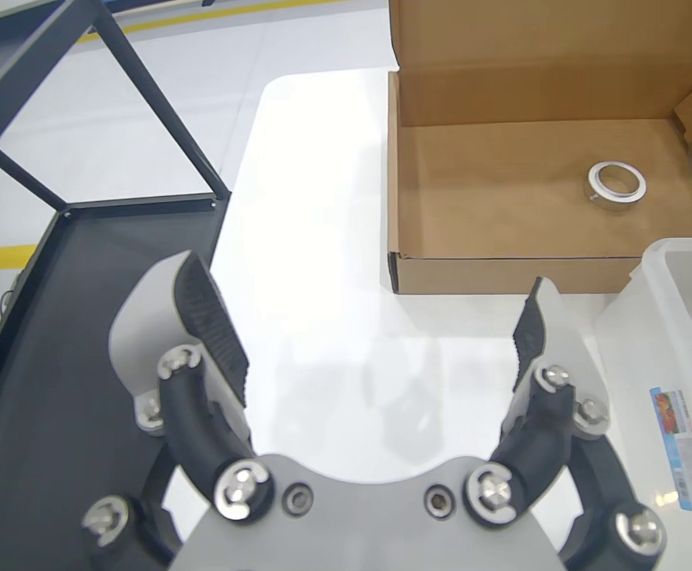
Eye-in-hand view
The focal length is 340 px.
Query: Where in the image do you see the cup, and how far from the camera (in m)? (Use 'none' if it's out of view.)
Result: none
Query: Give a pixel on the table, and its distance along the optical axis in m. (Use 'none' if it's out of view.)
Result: <301, 173>, 0.36 m
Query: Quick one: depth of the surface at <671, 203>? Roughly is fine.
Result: Close to 0.28 m.
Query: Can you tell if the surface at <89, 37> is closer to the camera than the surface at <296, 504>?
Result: Nope.
